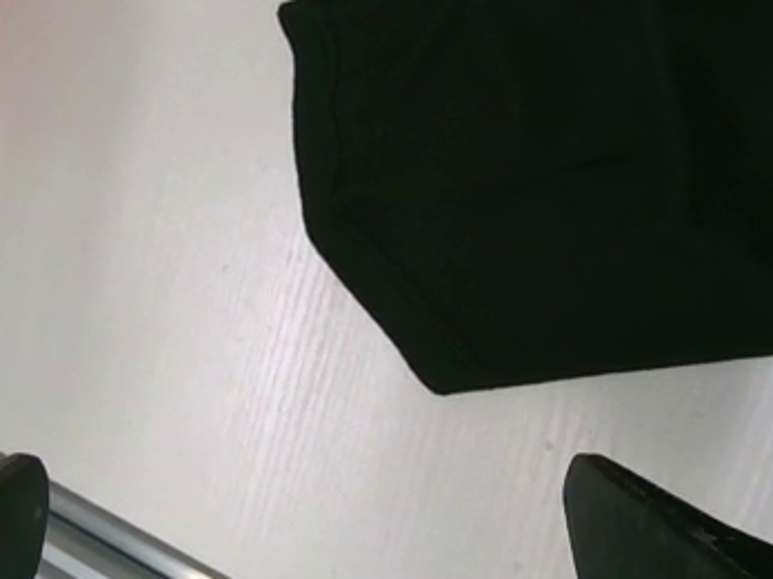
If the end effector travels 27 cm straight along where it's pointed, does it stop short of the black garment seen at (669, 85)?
No
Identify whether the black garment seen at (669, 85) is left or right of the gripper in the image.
Right
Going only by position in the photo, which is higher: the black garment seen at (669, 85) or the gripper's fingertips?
The black garment seen at (669, 85)
